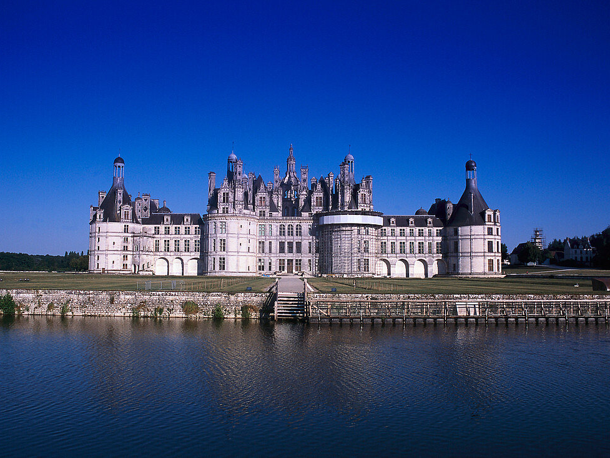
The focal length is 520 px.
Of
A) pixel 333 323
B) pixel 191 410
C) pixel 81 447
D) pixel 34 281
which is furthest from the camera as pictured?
pixel 34 281

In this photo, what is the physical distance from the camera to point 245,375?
68.8 feet

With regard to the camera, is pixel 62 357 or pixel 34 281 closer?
pixel 62 357

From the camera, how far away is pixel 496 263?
76.4 metres

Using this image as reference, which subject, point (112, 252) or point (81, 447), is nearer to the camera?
point (81, 447)

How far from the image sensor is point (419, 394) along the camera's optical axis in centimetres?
1889

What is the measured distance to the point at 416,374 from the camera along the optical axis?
21.5 meters

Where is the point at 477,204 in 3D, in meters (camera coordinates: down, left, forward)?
(-3.65, -25.98, 78.13)

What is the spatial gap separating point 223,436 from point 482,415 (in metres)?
8.40

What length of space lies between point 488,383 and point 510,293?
2106 cm

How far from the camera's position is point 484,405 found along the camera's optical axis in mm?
17947

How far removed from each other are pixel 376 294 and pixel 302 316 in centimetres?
652

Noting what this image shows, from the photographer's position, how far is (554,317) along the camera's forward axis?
3659 cm

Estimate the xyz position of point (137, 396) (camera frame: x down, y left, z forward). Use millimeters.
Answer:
(5973, 5972, 18311)

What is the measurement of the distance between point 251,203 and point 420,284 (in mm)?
34716

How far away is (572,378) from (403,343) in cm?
871

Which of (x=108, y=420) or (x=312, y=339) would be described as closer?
(x=108, y=420)

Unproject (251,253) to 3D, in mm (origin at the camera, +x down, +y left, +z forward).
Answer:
(3735, 7925, 76863)

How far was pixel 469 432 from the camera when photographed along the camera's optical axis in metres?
15.5

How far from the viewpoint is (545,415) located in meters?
17.1

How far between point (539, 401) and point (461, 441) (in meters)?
5.27

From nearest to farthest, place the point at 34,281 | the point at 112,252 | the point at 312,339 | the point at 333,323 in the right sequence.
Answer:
the point at 312,339, the point at 333,323, the point at 34,281, the point at 112,252

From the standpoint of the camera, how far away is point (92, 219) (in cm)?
7710
